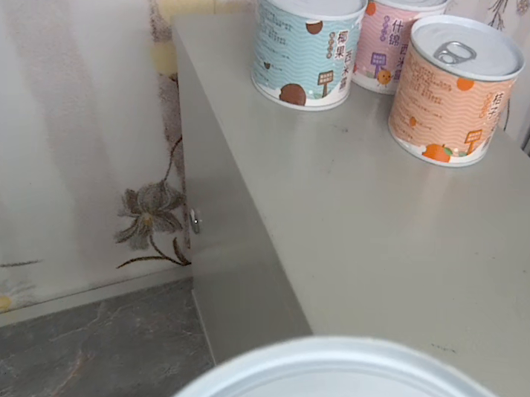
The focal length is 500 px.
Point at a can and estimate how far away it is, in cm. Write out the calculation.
Pixel: (309, 1)
Opposite edges: (257, 27), (355, 46)
Span in the image = sqrt((355 - 257)^2 + (46 - 27)^2) = 100 px
True span: about 6.5 cm
Distance = focal length * true span / span in the image = 500 * 6.5 / 100 = 32.5 cm
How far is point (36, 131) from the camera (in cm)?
51.5
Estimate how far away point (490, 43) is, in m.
0.331
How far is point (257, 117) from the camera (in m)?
0.339
